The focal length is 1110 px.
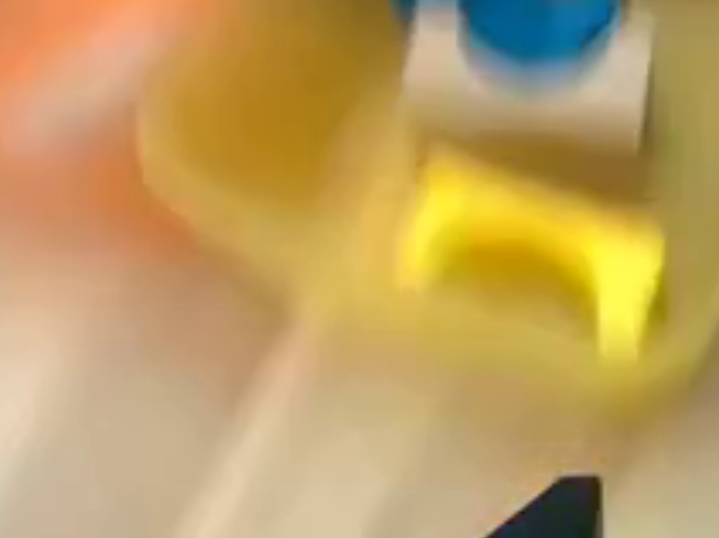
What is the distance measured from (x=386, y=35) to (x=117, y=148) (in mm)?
80

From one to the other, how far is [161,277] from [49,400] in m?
0.041

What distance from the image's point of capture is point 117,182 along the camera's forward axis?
0.301 m

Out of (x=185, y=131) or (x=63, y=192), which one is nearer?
(x=185, y=131)

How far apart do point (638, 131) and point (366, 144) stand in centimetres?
7.9

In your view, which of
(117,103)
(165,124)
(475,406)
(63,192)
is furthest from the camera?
(63,192)

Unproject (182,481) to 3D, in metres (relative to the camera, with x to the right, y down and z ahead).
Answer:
(-0.041, 0.052, 0.284)

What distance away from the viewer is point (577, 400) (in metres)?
0.270

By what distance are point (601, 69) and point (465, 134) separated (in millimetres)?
38

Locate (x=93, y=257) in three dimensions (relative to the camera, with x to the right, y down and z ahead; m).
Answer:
(-0.066, -0.002, 0.315)

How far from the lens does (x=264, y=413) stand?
286mm

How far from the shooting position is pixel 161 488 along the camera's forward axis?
0.284 metres

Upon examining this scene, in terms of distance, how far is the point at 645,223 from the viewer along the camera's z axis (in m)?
0.285

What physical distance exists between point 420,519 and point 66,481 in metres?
0.087

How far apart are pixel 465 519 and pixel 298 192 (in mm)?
99

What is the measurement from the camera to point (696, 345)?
0.877ft

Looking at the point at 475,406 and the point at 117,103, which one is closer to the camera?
the point at 475,406

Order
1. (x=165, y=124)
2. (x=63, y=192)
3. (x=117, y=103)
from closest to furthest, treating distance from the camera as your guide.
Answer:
(x=165, y=124)
(x=117, y=103)
(x=63, y=192)

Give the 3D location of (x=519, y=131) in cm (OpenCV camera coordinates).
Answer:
(4.0, -3.4, 27.5)

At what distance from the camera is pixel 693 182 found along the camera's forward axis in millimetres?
288

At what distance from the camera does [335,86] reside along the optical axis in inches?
12.23

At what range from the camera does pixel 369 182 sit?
1.011 ft
